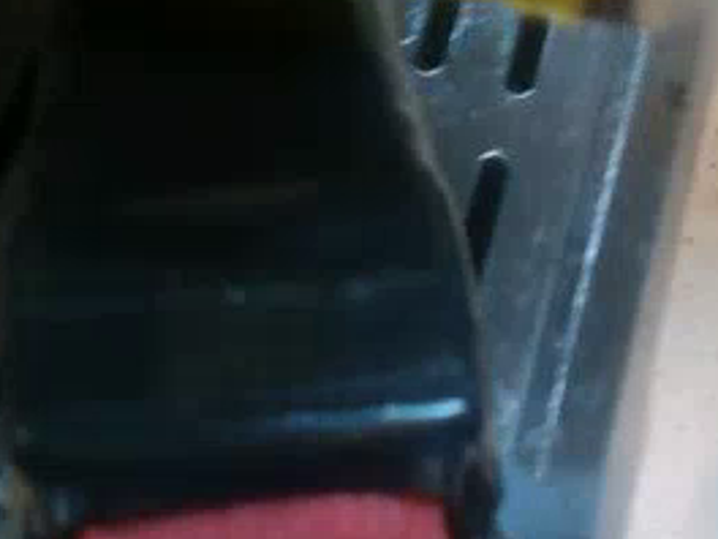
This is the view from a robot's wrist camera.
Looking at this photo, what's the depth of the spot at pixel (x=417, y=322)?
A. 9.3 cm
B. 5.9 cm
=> A.
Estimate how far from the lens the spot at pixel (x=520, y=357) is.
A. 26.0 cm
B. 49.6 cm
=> A.
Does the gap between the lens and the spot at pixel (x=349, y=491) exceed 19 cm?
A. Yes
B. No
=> B.
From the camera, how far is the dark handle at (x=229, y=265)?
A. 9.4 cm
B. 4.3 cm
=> A.
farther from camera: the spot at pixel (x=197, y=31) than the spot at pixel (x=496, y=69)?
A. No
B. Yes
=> A.
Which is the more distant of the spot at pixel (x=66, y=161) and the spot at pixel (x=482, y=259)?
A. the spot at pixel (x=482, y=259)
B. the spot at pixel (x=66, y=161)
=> A.
